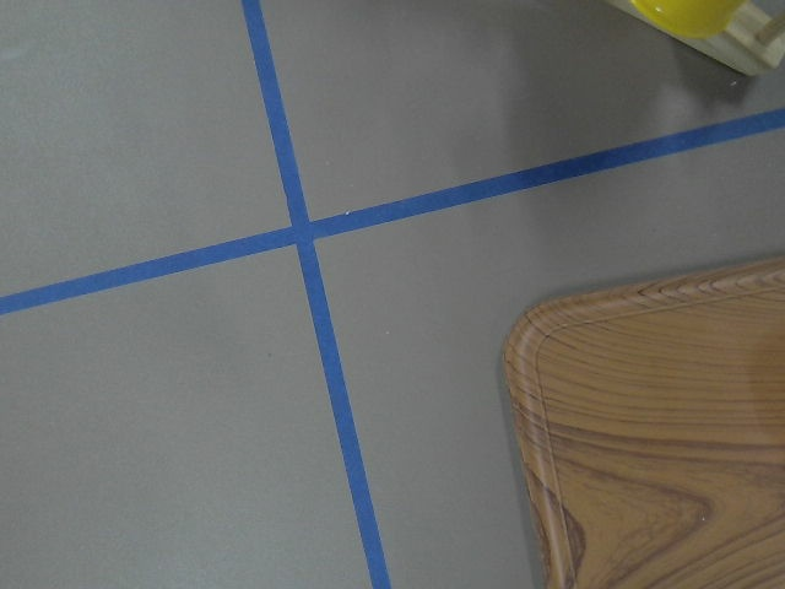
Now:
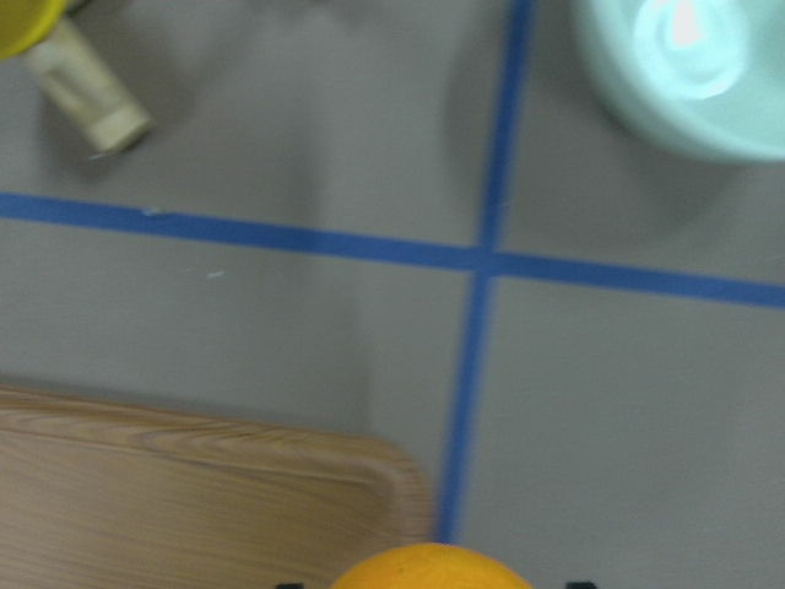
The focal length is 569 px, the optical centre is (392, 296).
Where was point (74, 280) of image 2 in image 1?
[750, 177]
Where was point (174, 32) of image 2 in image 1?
out of view
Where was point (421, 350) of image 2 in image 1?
out of view
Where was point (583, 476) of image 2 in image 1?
out of view
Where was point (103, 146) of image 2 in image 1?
[769, 66]
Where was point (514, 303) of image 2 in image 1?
out of view
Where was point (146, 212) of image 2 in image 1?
out of view
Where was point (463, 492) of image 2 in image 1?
out of view
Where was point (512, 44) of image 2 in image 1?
out of view
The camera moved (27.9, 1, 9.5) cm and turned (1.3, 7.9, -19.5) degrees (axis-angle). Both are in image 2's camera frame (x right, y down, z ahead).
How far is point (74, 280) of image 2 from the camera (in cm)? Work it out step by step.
In image 1: (750, 177)
Lens distortion: small
Corrected for the turn = (750, 177) rotated by (-1.3, -7.9, 19.5) degrees = (664, 302)
Disparity in x = 664 - 74 = 590 px
Pixels from centre = 664 - 392 = 272 px
Depth = (focal length * move right - pixels from centre * move ahead) / disparity = (569 * 27.9 - 272 * 9.5) / 590 = (15875.1 - 2584) / 590 = 13291.1 / 590 = 22.5 cm
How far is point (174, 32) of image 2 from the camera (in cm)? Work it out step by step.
In image 1: out of view, so can't triangulate
Depth by eye: about 22.9 cm
